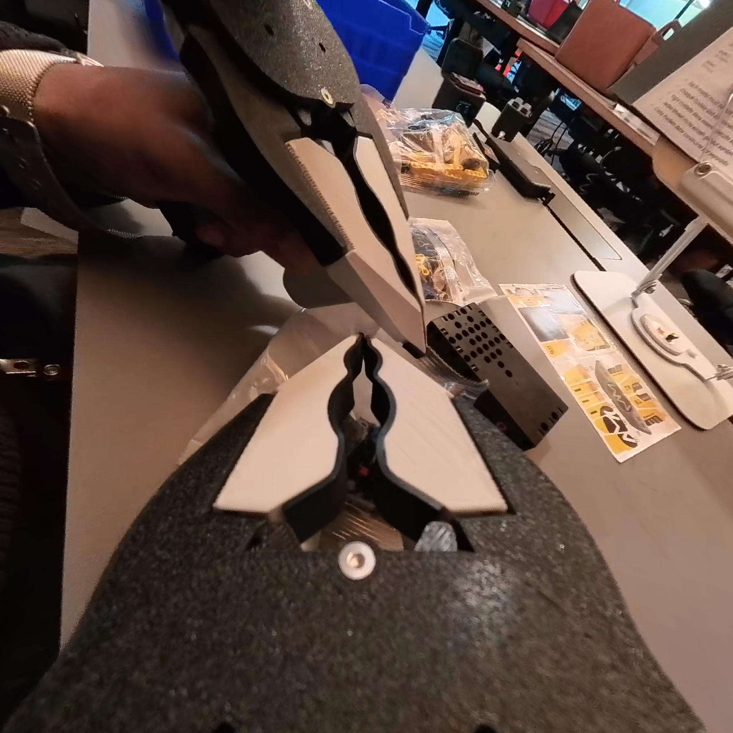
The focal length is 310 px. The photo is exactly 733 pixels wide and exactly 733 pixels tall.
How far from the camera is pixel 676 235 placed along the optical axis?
151.8 cm

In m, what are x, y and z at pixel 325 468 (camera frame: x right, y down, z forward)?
(-0.010, 0.024, 0.072)

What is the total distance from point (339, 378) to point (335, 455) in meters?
0.03

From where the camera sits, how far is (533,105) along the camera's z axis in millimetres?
1914

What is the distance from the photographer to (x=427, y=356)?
0.697ft

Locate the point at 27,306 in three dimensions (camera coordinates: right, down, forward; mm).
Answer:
(-238, -42, 216)

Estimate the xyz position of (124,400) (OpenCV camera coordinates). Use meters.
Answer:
(-0.112, 0.016, 0.143)

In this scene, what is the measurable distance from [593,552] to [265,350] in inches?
6.50

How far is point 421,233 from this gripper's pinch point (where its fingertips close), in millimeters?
179

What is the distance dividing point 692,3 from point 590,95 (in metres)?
4.62

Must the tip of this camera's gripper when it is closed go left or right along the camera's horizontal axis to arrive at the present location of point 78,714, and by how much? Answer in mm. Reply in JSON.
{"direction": "left", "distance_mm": 36}

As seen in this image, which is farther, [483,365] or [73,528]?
[483,365]

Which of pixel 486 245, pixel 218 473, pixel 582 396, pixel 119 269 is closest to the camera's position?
pixel 218 473

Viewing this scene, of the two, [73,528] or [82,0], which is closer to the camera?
[73,528]

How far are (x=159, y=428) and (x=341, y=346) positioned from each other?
0.10 m

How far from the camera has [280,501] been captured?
6.5 cm

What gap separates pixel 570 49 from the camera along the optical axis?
1683 mm

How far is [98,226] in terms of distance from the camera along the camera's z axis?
0.18 metres

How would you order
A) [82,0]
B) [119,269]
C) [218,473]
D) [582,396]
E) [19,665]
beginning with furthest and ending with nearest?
[82,0] → [582,396] → [119,269] → [19,665] → [218,473]

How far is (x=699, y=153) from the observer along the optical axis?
11.45 inches

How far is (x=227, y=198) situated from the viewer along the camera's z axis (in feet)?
0.43

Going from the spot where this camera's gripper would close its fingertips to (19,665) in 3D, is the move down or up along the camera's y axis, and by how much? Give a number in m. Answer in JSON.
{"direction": "down", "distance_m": 0.111}

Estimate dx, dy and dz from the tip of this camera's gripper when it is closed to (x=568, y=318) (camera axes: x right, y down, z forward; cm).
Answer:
(22.4, -3.8, 18.9)

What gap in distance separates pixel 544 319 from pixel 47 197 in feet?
1.25

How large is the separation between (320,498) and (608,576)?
0.06 meters

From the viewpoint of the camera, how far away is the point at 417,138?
36.8cm
